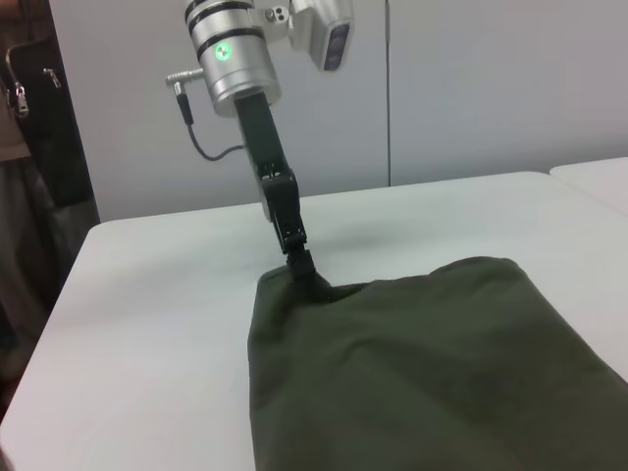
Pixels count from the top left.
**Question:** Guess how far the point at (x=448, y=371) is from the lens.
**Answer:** Approximately 402 mm.

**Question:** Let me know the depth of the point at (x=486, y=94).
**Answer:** Approximately 806 mm.

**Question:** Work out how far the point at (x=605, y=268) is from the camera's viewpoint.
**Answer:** Approximately 539 mm.

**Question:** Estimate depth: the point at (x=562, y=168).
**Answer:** Approximately 815 mm.

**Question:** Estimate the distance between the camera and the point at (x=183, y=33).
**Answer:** Approximately 716 mm.

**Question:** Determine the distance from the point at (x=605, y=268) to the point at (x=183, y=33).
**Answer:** Approximately 530 mm.

